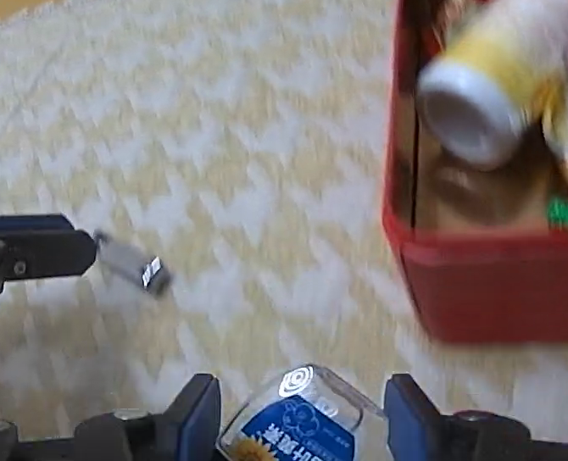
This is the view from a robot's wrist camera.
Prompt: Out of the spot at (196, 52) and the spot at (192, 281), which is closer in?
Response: spot at (192, 281)

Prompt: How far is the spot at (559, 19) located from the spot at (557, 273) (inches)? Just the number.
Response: 5

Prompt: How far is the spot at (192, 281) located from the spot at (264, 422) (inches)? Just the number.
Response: 6

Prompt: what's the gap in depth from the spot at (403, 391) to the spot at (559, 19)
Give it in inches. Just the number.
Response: 4

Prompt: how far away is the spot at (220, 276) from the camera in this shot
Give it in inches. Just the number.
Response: 11

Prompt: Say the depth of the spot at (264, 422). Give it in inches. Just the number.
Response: 5

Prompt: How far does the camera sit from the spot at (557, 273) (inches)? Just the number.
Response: 7

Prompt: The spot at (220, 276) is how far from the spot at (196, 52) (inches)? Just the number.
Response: 7

